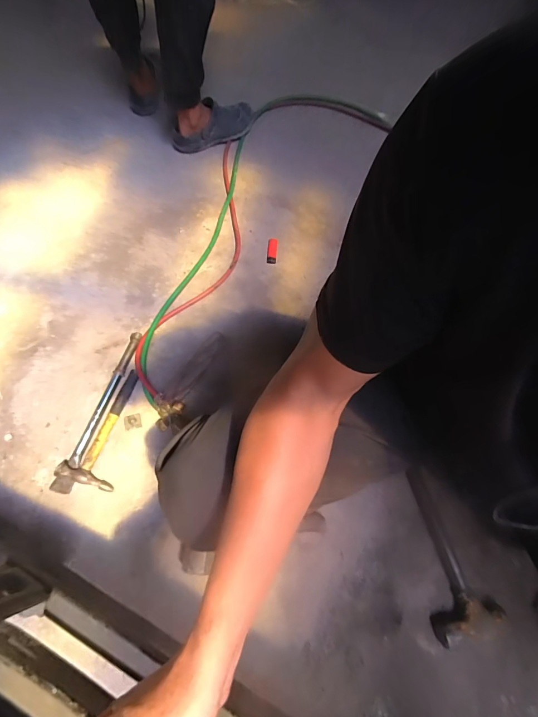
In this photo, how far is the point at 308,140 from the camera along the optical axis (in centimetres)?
117.1

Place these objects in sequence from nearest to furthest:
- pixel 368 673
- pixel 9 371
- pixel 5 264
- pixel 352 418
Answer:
pixel 352 418
pixel 368 673
pixel 9 371
pixel 5 264

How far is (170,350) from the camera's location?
2.726ft

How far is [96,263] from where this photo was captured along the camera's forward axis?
93.7cm

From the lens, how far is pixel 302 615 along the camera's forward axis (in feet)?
2.067

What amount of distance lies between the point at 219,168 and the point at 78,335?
63.7 cm

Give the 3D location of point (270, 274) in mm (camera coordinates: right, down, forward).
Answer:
(5, -218, 935)

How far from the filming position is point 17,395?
0.788 meters

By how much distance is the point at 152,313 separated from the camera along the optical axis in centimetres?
87.6

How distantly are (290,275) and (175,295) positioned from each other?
0.964 feet

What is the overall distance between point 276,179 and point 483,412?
0.894 m

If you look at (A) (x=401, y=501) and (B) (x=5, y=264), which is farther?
(B) (x=5, y=264)

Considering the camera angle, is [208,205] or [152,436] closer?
[152,436]

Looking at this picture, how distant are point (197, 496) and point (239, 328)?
0.527 meters

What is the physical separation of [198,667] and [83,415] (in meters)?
0.624

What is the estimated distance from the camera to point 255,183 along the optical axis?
105.6 centimetres

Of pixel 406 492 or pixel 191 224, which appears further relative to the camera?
pixel 191 224

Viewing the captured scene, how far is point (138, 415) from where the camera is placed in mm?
769

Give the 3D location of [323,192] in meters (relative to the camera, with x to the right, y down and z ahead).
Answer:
(0.159, -0.483, 1.052)

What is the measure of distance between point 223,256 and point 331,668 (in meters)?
0.884

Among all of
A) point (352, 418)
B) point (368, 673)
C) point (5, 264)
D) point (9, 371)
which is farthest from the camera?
point (5, 264)

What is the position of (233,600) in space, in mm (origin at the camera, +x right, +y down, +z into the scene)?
(-29, 195, 290)

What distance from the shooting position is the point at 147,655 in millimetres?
543
